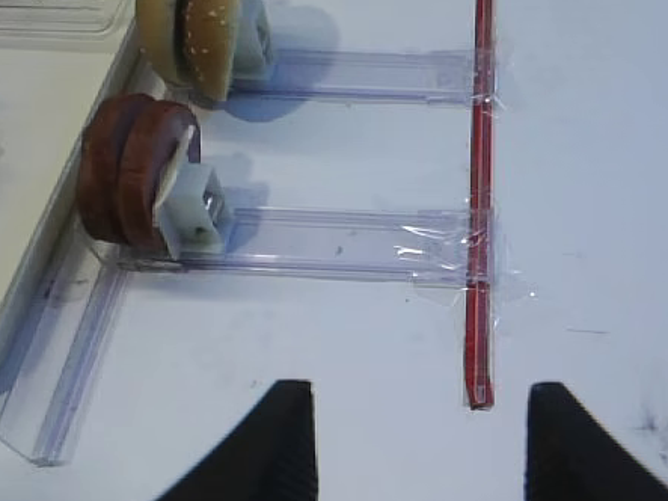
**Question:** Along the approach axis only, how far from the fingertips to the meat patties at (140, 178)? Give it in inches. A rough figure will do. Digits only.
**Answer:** 7

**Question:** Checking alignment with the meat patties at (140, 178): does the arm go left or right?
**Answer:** left

